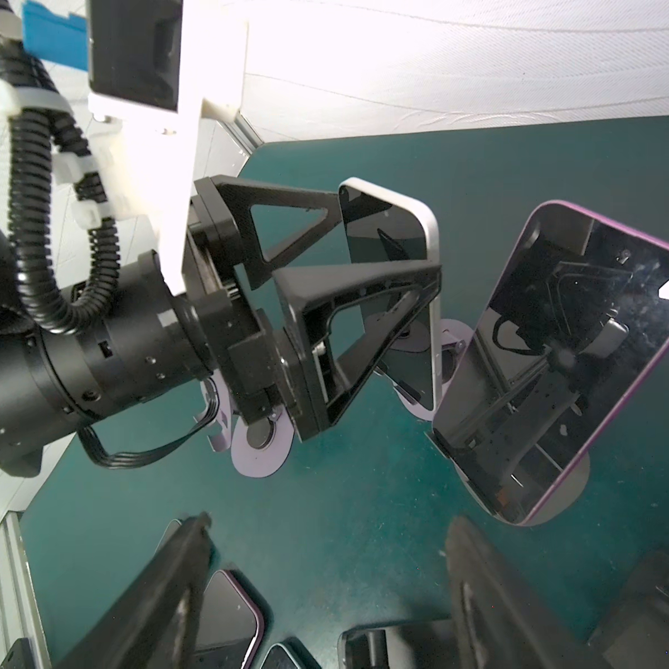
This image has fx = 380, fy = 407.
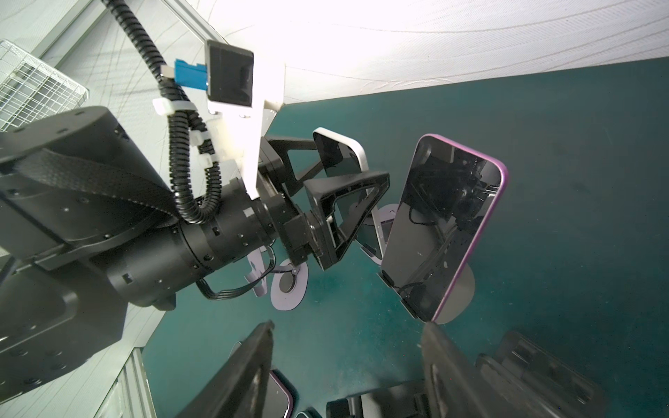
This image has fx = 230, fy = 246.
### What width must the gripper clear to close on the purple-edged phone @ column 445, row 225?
About 0.073 m

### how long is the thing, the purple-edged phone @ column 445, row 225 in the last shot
About 0.150 m

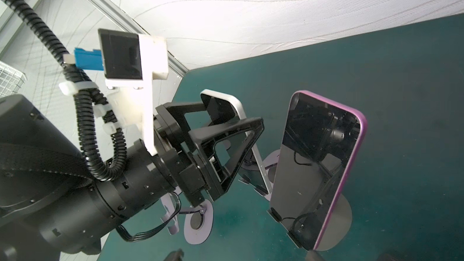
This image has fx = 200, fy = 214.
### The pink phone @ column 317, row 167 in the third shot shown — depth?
About 0.177 m

